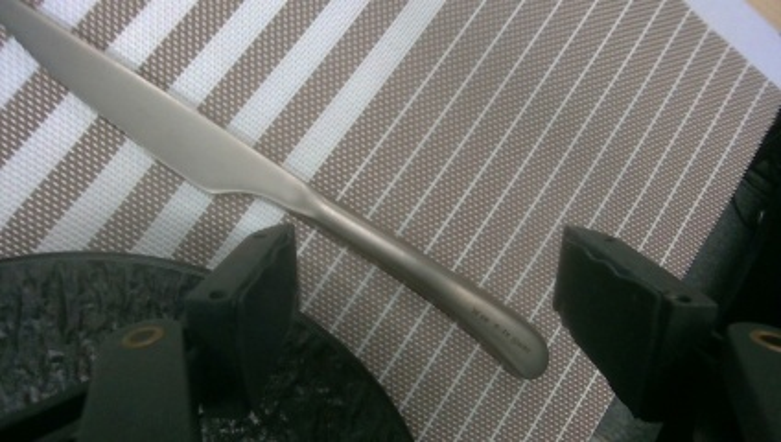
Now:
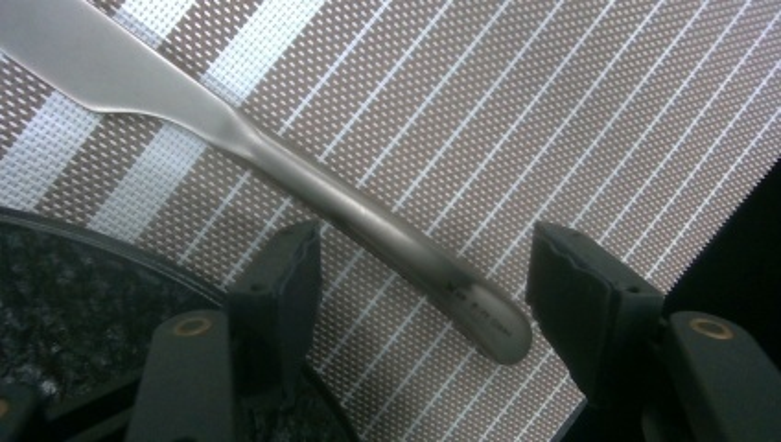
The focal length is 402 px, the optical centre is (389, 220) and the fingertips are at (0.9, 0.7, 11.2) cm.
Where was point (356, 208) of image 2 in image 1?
[396, 252]
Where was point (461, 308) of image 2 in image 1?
[486, 329]
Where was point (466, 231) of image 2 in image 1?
[486, 263]
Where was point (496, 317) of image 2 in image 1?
[515, 336]
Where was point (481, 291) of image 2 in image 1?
[501, 315]
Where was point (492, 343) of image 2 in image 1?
[515, 360]
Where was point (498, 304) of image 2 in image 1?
[516, 325]
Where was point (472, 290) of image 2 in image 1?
[493, 313]
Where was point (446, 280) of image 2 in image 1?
[471, 306]
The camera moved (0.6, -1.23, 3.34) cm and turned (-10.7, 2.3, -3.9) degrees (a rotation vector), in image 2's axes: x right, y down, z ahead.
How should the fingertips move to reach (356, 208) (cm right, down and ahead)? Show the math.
In image 1: (396, 252)
Lens distortion: small
Without the rotation = (396, 252) rotated by (10.7, -2.3, 3.9) degrees = (380, 177)
Shift in y = 177 - 208 = -31 px
Pixels from centre = 177 - 220 = -43 px
Depth = (focal length * move down - pixels from centre * move ahead) / shift = (402 * (-1.23) - (-43) * 3.34) / (-31) = (-494.46 - (-143.62)) / (-31) = -350.84 / (-31) = 11.3 cm
Right of the camera = (x - centre x) * depth / focal length = (356 - 389) * 11.3 / 402 = -0.9 cm
Down from the camera = (y - centre y) * depth / focal length = (208 - 220) * 11.3 / 402 = -0.3 cm
Offset = (right, down, depth) - fingertips = (-0.9, -0.3, 11.3) - (0.9, 0.7, 11.2) = (-1.8, -1.0, 0.1) cm
Between the fingers? yes
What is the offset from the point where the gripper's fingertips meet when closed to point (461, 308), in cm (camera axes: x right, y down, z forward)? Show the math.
In image 1: (486, 329)
Lens distortion: small
Without the rotation = (486, 329) rotated by (10.7, -2.3, 3.9) degrees = (461, 256)
Shift in y = 256 - 308 = -52 px
Pixels from centre = 256 - 220 = 36 px
Depth = (focal length * move down - pixels from centre * move ahead) / shift = (402 * (-1.23) - 36 * 3.34) / (-52) = (-494.46 - 120.24) / (-52) = -614.7 / (-52) = 11.8 cm
Right of the camera = (x - centre x) * depth / focal length = (461 - 389) * 11.8 / 402 = 2.1 cm
Down from the camera = (y - centre y) * depth / focal length = (308 - 220) * 11.8 / 402 = 2.6 cm
Offset = (right, down, depth) - fingertips = (2.1, 2.6, 11.8) - (0.9, 0.7, 11.2) = (1.2, 1.9, 0.6) cm
Between the fingers? no
